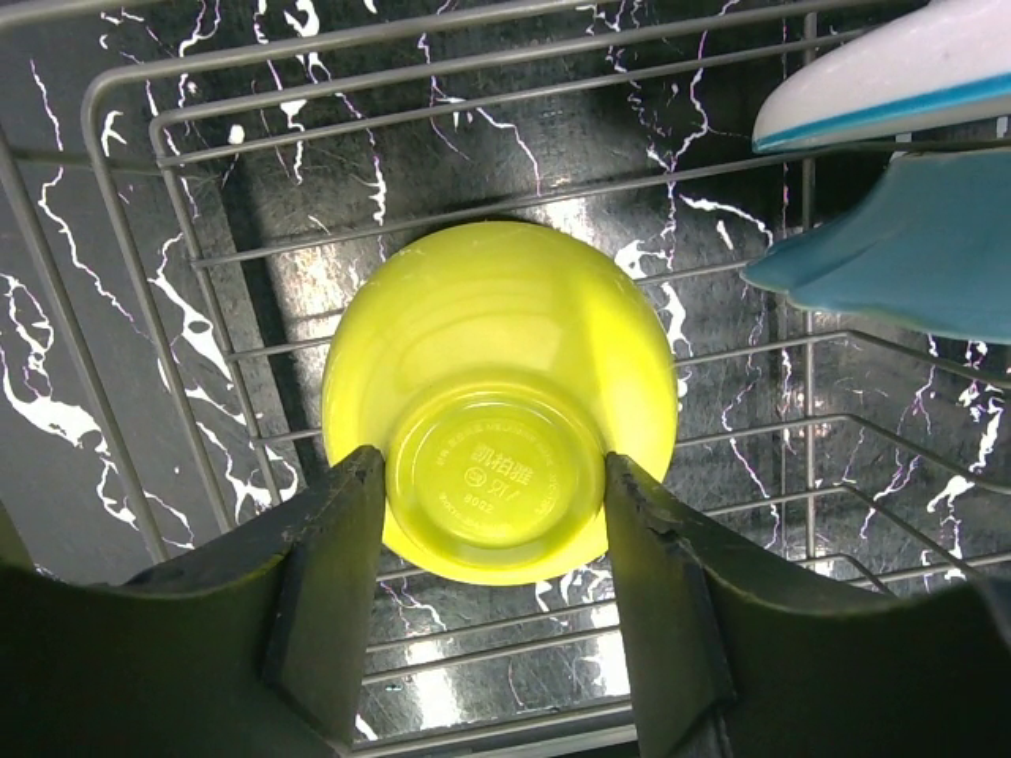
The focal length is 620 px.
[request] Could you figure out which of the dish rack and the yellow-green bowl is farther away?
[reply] The dish rack is further.
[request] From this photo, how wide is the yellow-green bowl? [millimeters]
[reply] Best guess: 94 millimeters.
